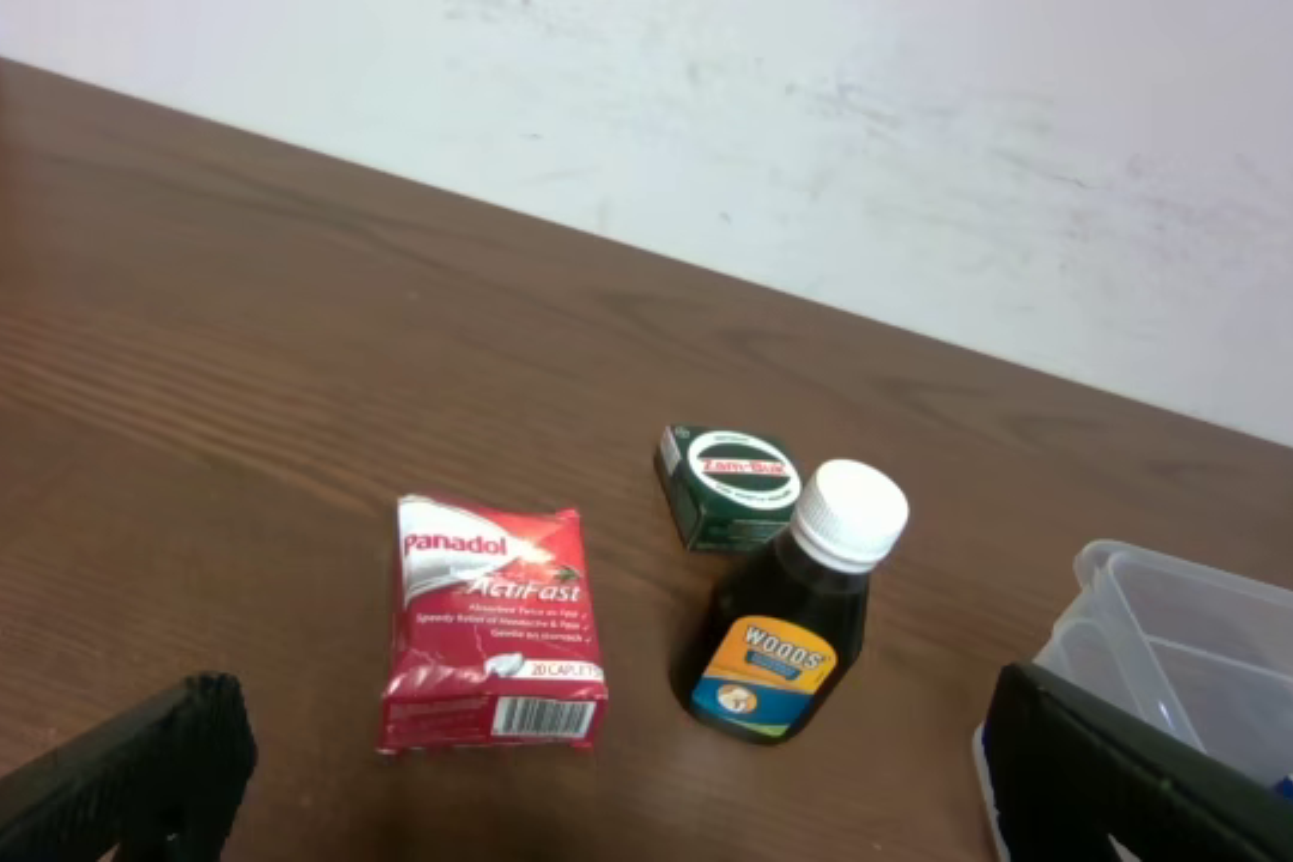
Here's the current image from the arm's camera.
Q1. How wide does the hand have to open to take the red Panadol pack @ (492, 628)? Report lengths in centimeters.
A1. 6.6 cm

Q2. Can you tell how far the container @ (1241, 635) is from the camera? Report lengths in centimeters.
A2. 26.0 cm

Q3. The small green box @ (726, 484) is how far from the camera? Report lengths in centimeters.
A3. 35.6 cm

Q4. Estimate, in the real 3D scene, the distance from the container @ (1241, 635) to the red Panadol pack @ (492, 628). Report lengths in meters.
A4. 0.251 m

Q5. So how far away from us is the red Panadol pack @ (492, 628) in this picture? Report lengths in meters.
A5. 0.250 m

